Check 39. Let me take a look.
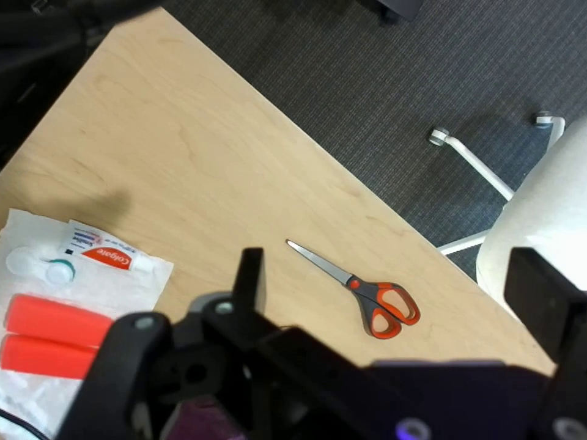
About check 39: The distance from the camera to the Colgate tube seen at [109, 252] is 494 mm.
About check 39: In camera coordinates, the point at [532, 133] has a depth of 1417 mm.
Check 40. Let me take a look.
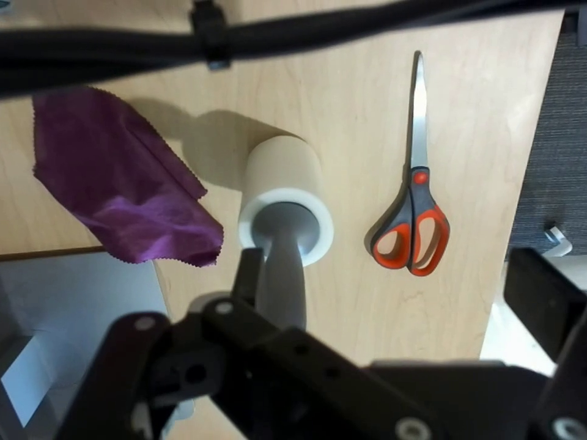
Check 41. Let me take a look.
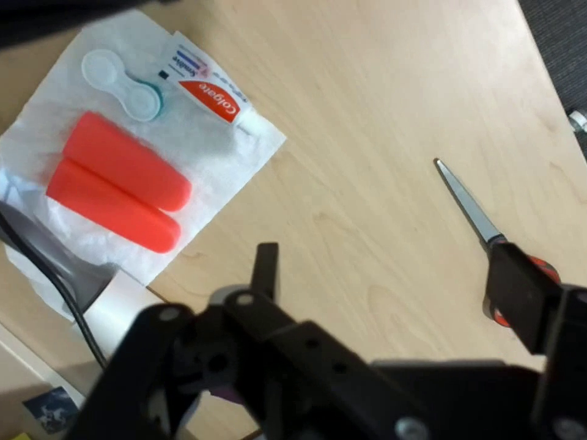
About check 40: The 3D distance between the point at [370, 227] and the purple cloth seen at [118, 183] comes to 232 mm.
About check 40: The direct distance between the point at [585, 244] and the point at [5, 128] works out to 1531 mm.
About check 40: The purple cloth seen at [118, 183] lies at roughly 390 mm from the camera.
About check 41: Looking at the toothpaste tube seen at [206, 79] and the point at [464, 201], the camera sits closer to the toothpaste tube seen at [206, 79].
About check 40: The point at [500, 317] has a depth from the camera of 862 mm.
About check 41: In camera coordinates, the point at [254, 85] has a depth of 372 mm.
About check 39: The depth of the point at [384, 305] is 583 mm.
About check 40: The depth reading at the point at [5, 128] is 371 mm.
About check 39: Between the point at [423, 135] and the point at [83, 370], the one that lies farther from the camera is the point at [423, 135].
